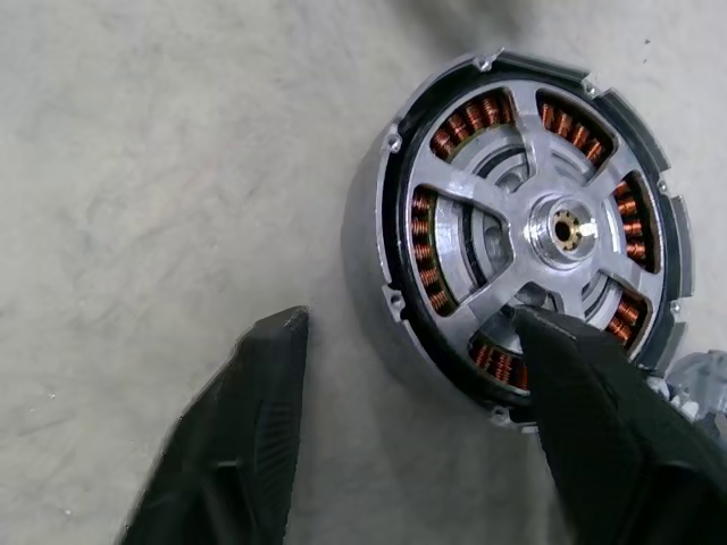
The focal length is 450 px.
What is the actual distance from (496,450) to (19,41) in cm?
13.9

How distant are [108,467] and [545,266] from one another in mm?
99

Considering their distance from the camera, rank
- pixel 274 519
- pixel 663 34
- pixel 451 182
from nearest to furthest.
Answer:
1. pixel 274 519
2. pixel 451 182
3. pixel 663 34

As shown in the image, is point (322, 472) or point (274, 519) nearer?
point (274, 519)

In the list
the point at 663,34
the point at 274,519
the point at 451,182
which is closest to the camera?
the point at 274,519

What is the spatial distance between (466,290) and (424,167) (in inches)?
1.10

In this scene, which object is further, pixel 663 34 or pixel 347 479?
pixel 663 34

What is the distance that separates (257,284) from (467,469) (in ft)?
0.222

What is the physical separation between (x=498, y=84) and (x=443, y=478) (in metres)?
0.094

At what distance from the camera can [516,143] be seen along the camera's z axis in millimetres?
106

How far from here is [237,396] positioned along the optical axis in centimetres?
7.0

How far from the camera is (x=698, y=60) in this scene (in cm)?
17.2

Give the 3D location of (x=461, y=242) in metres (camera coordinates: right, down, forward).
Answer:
(0.023, -0.007, 0.099)

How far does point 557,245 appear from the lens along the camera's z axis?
0.325 ft

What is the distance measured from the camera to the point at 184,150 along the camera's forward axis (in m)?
0.096

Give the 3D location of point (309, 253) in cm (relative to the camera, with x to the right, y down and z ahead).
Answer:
(-1.1, -0.4, 10.2)

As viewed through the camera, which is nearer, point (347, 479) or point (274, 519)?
point (274, 519)

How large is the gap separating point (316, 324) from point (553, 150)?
0.232 feet

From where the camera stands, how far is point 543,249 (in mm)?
99

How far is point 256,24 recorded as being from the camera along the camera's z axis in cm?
10.6

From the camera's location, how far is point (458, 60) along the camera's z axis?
0.342 ft

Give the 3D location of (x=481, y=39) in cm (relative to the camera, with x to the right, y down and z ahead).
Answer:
(3.6, -6.8, 12.9)

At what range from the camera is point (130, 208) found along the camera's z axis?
91 mm
